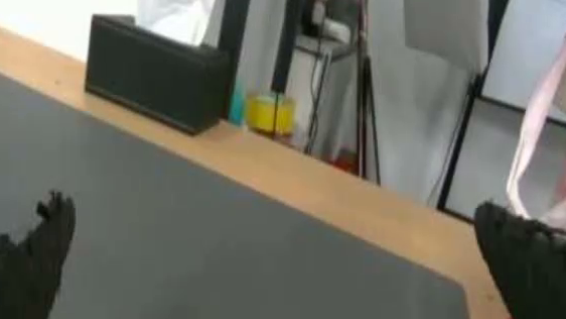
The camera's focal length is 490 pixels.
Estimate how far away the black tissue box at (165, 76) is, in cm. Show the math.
Actual span ≈ 24.5 cm
Edges: (88, 48), (228, 100)
Apparent span = √((228 − 88)² + (100 − 48)²) = 149 px
Depth = focal length × actual span / apparent span = 490 × 24.5 / 149 = 80.6 cm
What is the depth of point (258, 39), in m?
1.36
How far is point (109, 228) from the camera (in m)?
0.47
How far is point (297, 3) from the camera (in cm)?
153.7
